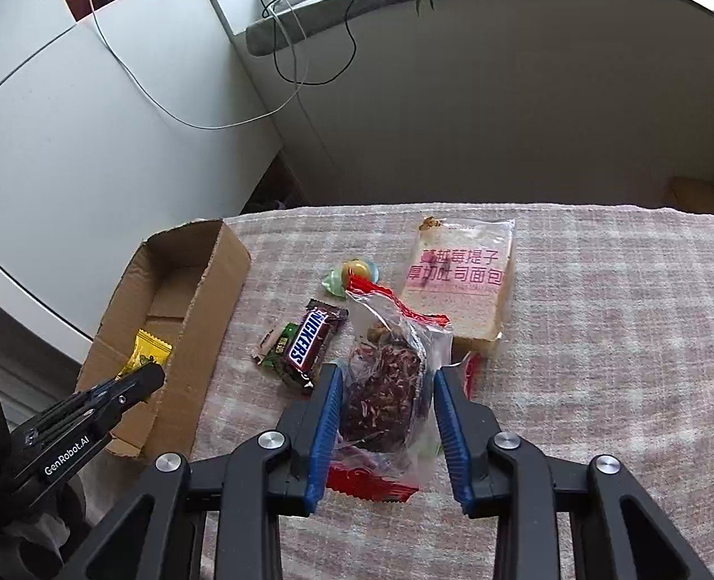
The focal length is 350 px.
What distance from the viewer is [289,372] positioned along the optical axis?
0.251 meters

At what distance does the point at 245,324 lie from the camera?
340mm

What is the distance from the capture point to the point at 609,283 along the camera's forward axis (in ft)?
0.772

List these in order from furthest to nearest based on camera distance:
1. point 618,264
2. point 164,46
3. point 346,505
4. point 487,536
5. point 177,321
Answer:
1. point 164,46
2. point 177,321
3. point 618,264
4. point 346,505
5. point 487,536

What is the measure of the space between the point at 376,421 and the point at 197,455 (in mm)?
249

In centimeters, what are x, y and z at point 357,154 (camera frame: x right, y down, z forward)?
(-0.3, -31.3, 75.2)

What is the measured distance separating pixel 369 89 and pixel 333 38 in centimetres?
13.1

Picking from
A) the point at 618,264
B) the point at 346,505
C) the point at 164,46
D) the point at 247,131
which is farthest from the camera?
the point at 247,131

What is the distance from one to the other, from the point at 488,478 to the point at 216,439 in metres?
0.277

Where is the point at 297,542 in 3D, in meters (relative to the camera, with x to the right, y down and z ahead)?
(-0.048, 0.187, 0.204)

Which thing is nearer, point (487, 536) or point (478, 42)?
point (487, 536)

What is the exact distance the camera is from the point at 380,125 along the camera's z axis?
0.672 m

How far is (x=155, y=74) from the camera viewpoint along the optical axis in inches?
16.94

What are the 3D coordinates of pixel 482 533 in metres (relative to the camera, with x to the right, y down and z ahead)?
(0.078, 0.160, 0.173)

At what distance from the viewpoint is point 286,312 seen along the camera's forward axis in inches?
12.99

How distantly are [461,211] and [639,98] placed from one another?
1.736 ft

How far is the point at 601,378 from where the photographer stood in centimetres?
20.1

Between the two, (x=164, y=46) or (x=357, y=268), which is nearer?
(x=357, y=268)

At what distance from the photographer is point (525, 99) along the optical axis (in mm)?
527

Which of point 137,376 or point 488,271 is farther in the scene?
point 488,271

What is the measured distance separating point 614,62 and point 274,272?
0.674 m

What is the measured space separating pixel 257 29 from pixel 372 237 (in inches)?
22.09

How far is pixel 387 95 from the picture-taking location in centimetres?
61.0
